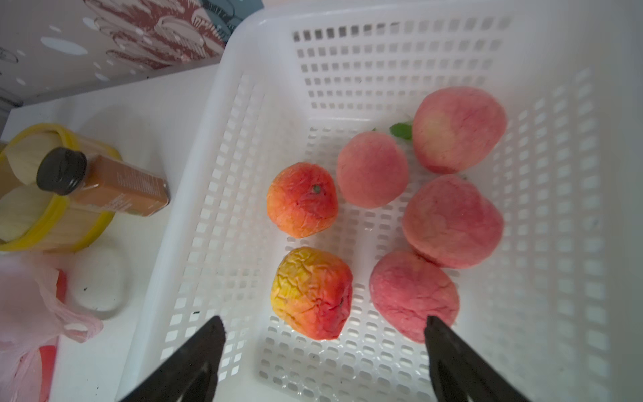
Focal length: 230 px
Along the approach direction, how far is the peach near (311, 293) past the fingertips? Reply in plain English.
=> The peach near (311, 293) lies ahead of the gripper tips, along the gripper axis, by 2 in.
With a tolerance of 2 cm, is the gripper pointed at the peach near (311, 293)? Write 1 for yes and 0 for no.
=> 0
